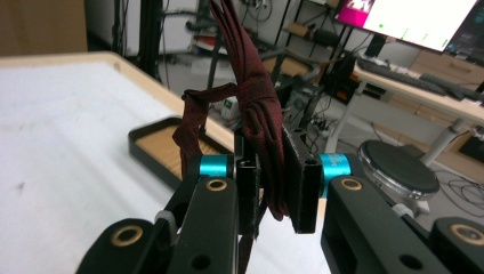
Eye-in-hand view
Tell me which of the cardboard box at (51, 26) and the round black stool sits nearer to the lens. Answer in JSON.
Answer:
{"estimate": "round black stool"}
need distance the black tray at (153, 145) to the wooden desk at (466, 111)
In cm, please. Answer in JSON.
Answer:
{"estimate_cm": 133.5}
